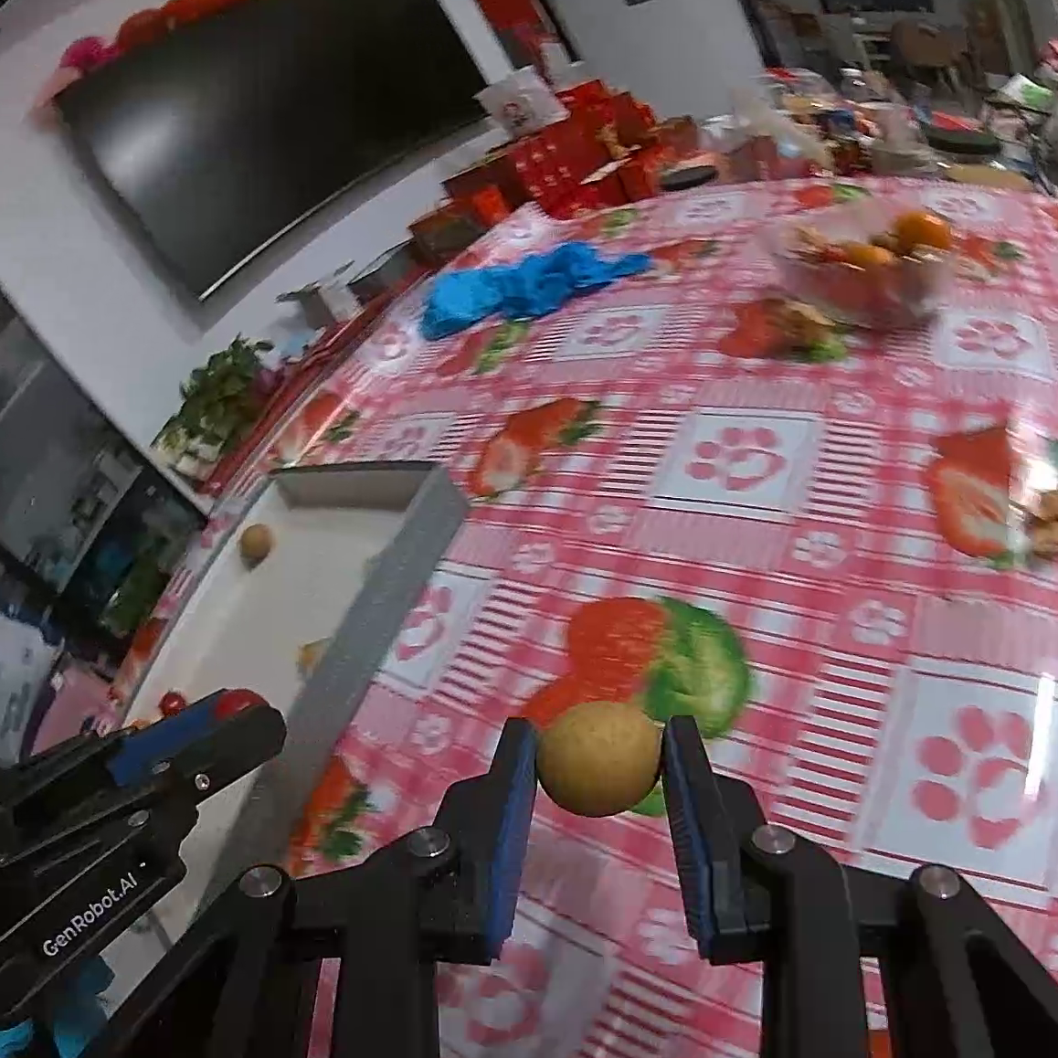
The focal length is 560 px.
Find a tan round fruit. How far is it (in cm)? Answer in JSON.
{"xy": [597, 751], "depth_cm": 10.3}
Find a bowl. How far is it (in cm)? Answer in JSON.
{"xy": [902, 293], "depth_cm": 23.4}
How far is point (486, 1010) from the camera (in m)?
0.15
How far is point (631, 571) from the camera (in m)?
0.24
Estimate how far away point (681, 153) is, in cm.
204.8
